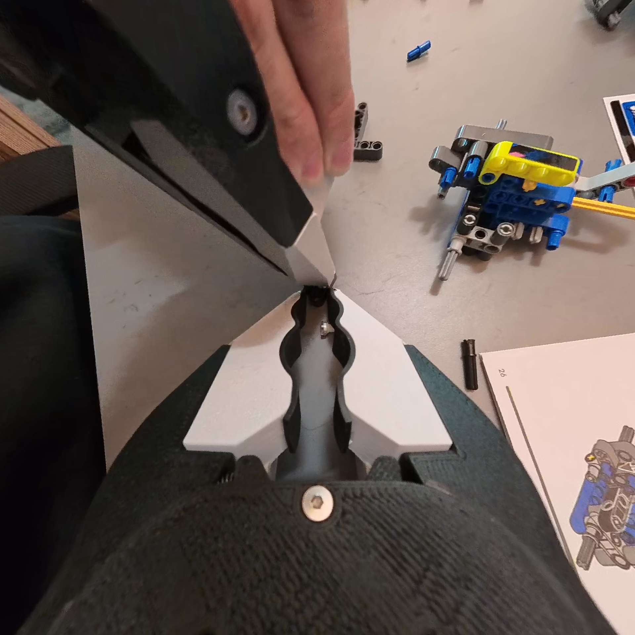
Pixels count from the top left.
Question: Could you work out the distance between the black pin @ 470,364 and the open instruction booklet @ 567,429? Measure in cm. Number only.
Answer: 4.5

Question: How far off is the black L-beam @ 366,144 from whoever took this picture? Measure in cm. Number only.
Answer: 17.2

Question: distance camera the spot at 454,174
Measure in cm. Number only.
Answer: 12.8

